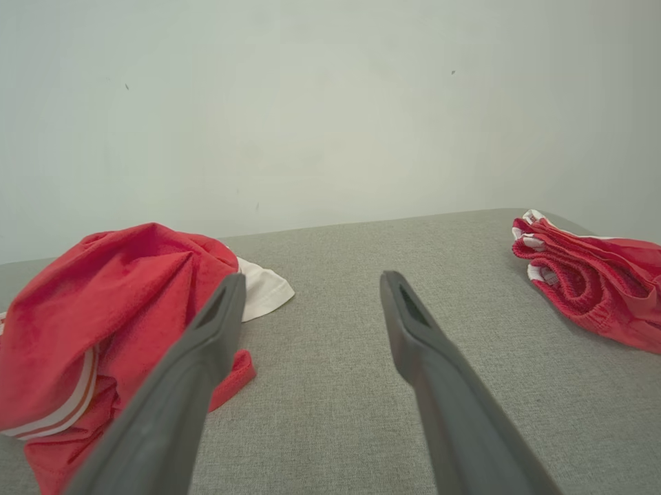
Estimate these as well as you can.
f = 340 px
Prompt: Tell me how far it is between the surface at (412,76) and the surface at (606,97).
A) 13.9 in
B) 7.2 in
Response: A

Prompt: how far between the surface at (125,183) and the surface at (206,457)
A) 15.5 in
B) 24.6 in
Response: B

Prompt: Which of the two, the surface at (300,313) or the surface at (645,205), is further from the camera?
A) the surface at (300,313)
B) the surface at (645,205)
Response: B

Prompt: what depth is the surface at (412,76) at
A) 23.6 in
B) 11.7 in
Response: A

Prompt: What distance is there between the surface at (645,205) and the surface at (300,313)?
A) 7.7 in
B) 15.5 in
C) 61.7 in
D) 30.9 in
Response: D

